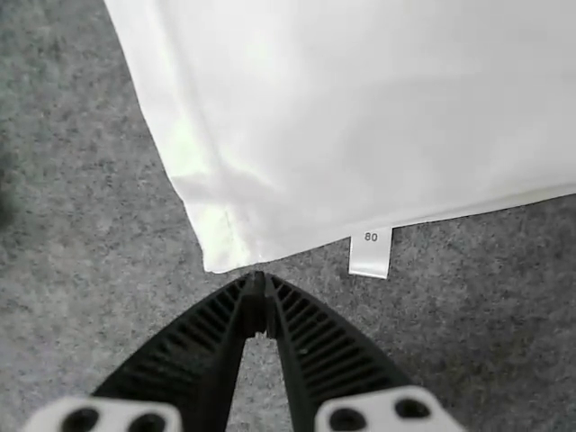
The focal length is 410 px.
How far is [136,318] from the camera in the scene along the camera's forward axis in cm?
17.0

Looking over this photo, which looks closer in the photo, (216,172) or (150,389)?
(150,389)

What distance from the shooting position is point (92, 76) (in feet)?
0.457

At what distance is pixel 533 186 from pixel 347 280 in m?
0.074

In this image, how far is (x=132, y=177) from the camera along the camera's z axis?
150 millimetres

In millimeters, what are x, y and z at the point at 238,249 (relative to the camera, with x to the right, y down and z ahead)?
(-15, 14, 159)

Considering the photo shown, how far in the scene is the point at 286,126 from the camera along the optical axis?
0.142 metres

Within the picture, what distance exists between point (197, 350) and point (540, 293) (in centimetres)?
13.8

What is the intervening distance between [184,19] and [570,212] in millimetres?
151

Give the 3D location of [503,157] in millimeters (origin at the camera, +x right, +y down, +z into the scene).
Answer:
(78, -19, 143)

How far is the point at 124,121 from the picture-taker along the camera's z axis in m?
0.144

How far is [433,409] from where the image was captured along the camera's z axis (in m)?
0.074

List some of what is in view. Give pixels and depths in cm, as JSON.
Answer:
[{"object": "small label", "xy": [372, 251], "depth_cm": 15.7}]

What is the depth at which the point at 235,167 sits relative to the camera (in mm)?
148

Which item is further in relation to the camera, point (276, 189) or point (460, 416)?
point (460, 416)

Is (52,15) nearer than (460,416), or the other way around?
(52,15)

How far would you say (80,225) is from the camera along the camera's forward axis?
0.517ft

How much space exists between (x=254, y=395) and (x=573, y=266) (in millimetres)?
140
